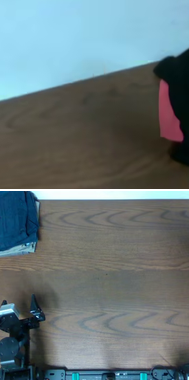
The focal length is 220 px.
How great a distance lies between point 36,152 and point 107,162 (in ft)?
0.642

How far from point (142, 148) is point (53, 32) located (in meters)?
0.378

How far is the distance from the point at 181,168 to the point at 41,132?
379 millimetres

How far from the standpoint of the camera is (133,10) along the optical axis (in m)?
0.590

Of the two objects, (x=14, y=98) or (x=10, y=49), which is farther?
(x=14, y=98)

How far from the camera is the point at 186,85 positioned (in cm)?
65.3

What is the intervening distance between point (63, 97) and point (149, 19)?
0.344 meters

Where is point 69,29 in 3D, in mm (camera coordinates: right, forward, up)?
(-67, 589, 173)

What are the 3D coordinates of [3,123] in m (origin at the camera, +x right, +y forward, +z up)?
(-0.286, 0.684, -0.091)

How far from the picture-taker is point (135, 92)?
692 millimetres

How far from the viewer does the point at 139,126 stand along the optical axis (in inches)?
24.21

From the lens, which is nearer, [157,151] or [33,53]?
[157,151]

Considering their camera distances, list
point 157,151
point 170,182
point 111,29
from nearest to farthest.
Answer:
1. point 170,182
2. point 157,151
3. point 111,29

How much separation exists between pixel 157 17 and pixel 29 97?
0.462 meters

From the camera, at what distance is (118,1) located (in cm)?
56.3

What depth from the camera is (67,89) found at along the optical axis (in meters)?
0.739

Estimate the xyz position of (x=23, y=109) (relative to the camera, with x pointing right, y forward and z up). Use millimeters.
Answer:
(-230, 710, -47)

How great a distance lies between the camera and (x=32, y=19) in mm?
546

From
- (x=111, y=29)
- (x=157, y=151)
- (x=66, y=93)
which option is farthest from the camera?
(x=66, y=93)

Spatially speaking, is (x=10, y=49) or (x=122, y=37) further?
(x=122, y=37)

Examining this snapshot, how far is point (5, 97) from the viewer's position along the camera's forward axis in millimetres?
720

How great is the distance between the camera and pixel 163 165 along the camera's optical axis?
539 mm

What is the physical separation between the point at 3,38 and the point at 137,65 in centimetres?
41.7
